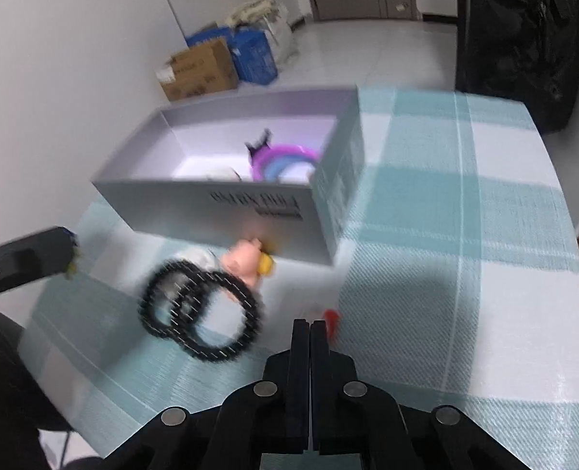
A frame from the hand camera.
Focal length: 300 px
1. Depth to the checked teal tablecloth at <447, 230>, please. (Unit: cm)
15.8 centimetres
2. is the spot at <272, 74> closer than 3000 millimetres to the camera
Yes
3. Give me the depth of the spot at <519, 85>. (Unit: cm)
28.4 centimetres
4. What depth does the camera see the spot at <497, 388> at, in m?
0.098 metres
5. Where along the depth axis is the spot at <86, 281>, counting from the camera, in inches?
8.6 inches
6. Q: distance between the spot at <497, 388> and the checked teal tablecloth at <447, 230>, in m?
0.095 metres
